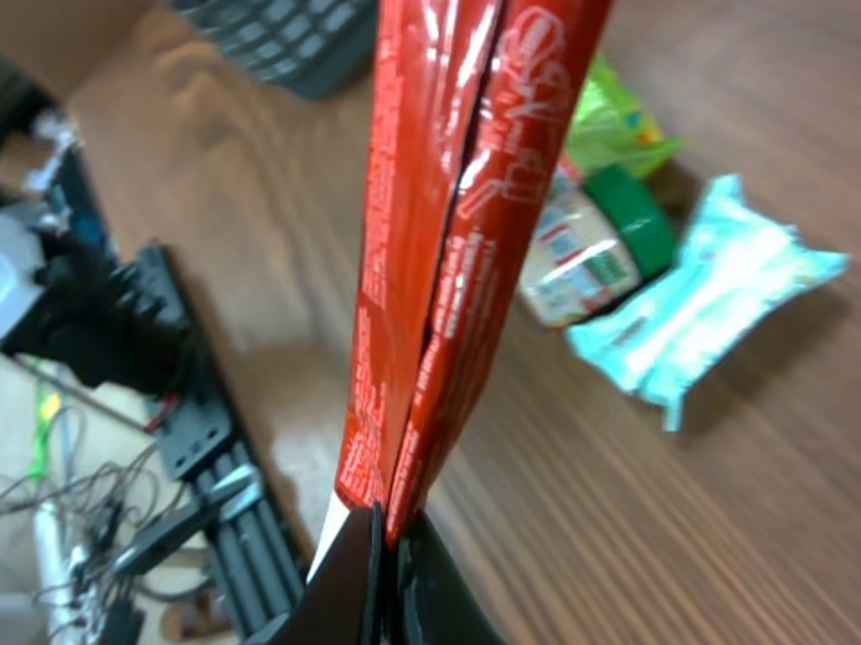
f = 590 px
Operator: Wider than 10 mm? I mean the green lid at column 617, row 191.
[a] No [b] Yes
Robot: b
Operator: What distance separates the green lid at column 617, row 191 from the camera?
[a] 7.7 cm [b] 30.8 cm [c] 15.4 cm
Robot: b
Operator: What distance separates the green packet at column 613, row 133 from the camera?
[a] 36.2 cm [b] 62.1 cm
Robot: a
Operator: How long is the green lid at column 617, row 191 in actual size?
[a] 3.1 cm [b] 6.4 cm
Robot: b
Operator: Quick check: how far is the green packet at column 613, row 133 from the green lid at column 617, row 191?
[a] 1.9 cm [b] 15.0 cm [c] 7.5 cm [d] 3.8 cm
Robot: c
